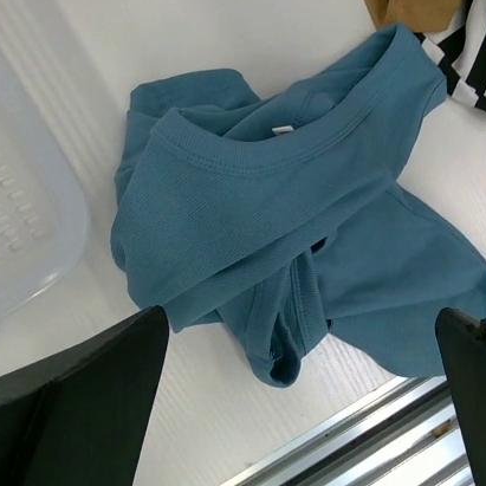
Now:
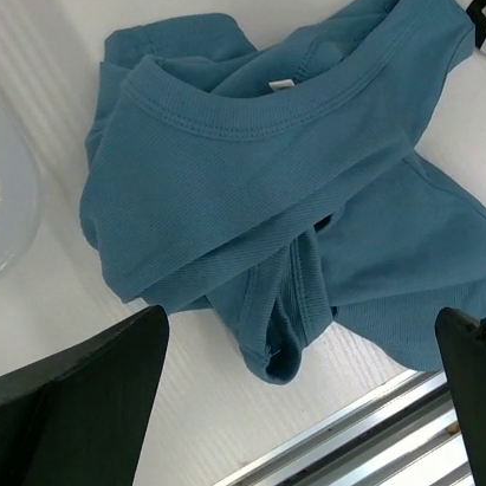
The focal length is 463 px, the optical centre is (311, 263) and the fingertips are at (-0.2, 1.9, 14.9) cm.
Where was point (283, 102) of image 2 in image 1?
[284, 144]
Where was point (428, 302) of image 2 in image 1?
[412, 315]
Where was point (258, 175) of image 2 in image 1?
[263, 205]
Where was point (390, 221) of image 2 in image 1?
[377, 244]
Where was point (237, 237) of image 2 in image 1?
[245, 257]
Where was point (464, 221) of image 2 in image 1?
[441, 244]
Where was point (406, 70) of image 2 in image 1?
[387, 115]
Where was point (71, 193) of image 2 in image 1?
[99, 222]
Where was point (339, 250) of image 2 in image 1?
[333, 269]
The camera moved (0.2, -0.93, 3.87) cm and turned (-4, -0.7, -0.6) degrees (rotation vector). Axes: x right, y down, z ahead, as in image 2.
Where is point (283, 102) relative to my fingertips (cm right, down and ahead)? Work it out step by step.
Match in image 1: (284, 144)
Lens distortion: small
Without the rotation = (284, 144) rotated by (4, 0.7, 0.6) degrees = (291, 109)
Parallax in x = 291 - 283 = 8 px, too small to triangulate
Estimated depth ≈ 21.4 cm
Right of the camera = (x - centre x) · depth / focal length = (283 - 311) · 21.4 / 463 = -1.3 cm
Down from the camera = (y - centre y) · depth / focal length = (102 - 263) · 21.4 / 463 = -7.4 cm
From the fingertips = (right, down, depth) - fingertips = (-1.3, -7.4, 21.4) - (-0.2, 1.9, 14.9) = (-1.1, -9.3, 6.5) cm
Between the fingers? no
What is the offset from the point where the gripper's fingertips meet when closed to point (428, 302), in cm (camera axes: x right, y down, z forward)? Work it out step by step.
Match in image 1: (412, 315)
Lens distortion: small
Without the rotation = (412, 315) rotated by (4, 0.7, 0.6) degrees = (417, 284)
Parallax in y = 284 - 302 = -18 px
Pixels from centre = 284 - 263 = 21 px
Depth = (focal length · move down - pixels from centre · move ahead) / parallax = (463 · (-0.93) - 21 · 3.87) / (-18) = (-430.59 - 81.27) / (-18) = -511.86 / (-18) = 28.4 cm
Right of the camera = (x - centre x) · depth / focal length = (428 - 311) · 28.4 / 463 = 7.2 cm
Down from the camera = (y - centre y) · depth / focal length = (302 - 263) · 28.4 / 463 = 2.4 cm
From the fingertips = (right, down, depth) - fingertips = (7.2, 2.4, 28.4) - (-0.2, 1.9, 14.9) = (7.4, 0.5, 13.5) cm
Between the fingers? no
